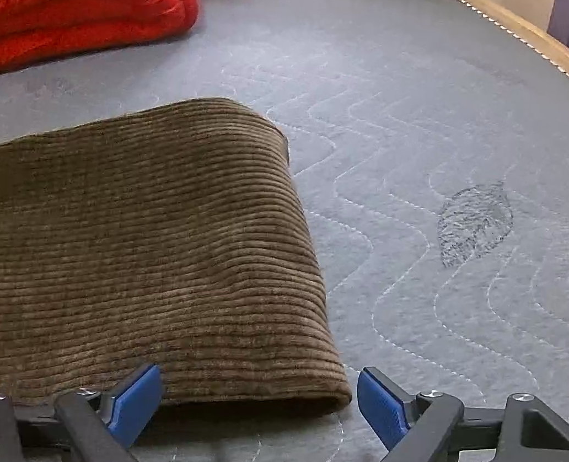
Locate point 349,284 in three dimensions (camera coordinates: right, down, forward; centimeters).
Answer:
(5.5, 4.4, 34.0)

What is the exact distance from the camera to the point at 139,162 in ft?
1.026

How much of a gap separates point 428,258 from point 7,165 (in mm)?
387

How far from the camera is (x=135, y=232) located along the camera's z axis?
11.11 inches

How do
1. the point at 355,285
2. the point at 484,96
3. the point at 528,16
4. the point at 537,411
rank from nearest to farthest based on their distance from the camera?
the point at 537,411 < the point at 355,285 < the point at 484,96 < the point at 528,16

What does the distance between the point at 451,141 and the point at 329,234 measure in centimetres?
25.8

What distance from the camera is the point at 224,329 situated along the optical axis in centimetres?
22.5

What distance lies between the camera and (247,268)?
25.7cm

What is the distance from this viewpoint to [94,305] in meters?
0.238

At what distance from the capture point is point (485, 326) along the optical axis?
31.1cm

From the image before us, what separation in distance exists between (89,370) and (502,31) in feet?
4.161

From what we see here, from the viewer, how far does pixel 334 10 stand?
92.1 cm

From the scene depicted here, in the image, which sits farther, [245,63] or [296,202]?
[245,63]

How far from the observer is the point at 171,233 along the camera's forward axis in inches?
11.17

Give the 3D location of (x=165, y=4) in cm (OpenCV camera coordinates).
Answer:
(-22.1, -44.2, 68.6)

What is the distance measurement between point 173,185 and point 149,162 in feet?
0.104

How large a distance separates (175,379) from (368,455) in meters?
0.135

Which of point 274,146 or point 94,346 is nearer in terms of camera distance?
point 94,346

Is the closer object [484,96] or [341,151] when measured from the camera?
[341,151]

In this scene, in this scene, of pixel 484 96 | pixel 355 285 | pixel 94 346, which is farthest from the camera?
pixel 484 96

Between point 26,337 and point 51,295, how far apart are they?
34mm

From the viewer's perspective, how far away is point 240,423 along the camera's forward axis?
242mm

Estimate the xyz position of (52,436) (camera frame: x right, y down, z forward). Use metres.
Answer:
(-0.051, 0.044, 0.072)
